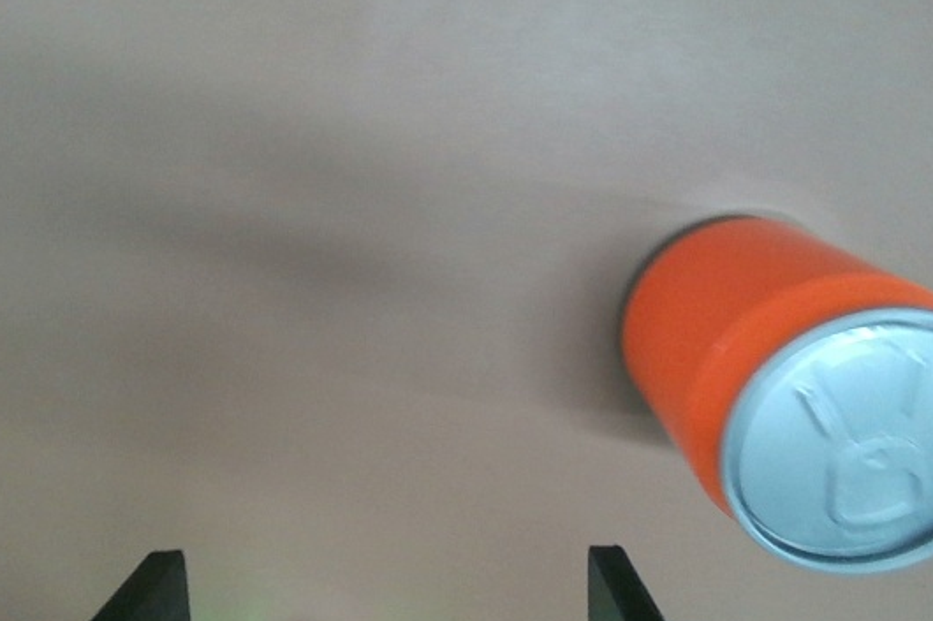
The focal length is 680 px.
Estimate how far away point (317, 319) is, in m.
0.58
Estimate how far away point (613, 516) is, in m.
0.63
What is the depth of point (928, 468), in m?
0.38
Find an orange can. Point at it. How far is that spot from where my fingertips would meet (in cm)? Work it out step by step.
Where the fingertips would meet: pixel (388, 556), depth ~ 16.4 cm
Orange can: pixel (819, 386), depth ~ 36.1 cm
Ahead = object depth - fingertip depth = 36.1 - 16.4 = 19.7 cm
Right of the fingertips ~ 21.7 cm
Down from the fingertips ~ -1.8 cm
Total distance = sqrt(ahead**2 + right**2 + down**2) = sqrt(19.7**2 + 21.7**2 + (-1.8)**2) = 29.4 cm
